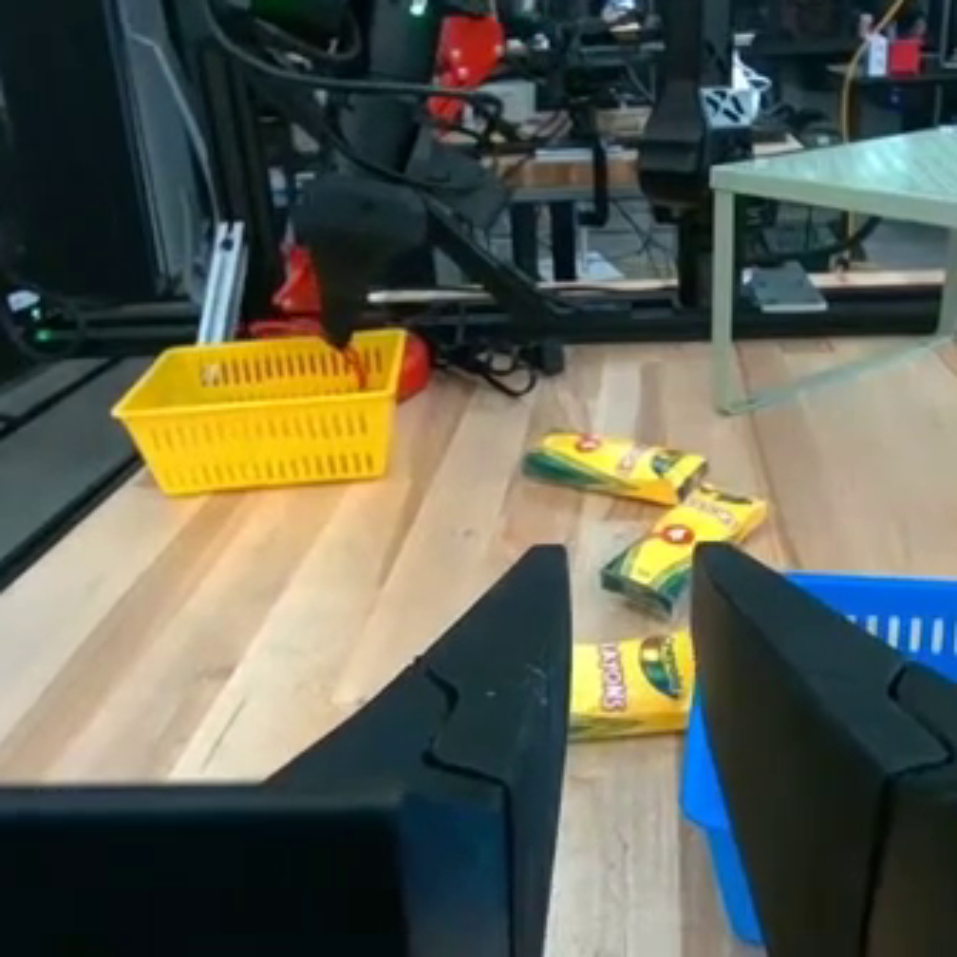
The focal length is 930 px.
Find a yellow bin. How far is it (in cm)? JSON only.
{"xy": [252, 414], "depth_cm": 50.0}
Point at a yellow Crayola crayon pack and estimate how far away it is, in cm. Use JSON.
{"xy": [719, 516], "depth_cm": 42.8}
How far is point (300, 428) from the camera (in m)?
0.508
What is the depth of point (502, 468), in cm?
53.7
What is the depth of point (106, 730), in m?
0.351
